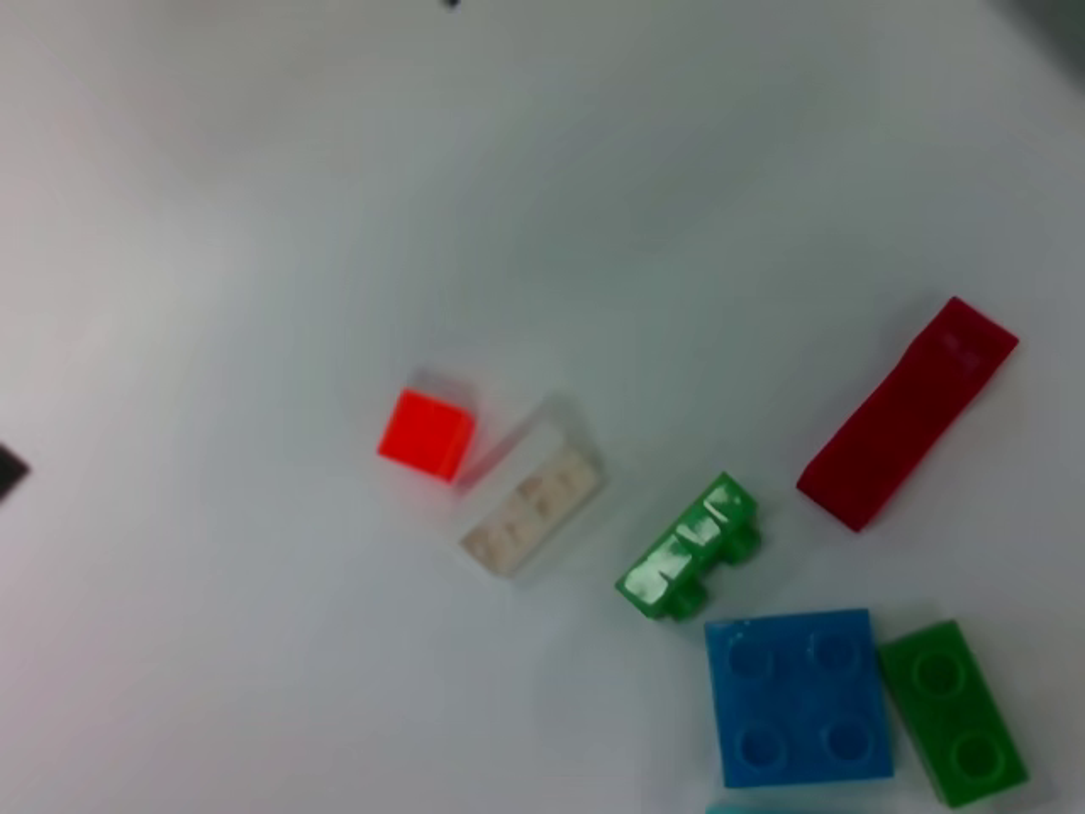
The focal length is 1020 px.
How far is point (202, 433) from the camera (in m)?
0.24
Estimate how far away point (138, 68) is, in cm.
26.5
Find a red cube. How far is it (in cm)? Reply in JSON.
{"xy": [428, 436], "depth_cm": 21.9}
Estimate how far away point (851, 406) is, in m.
0.21
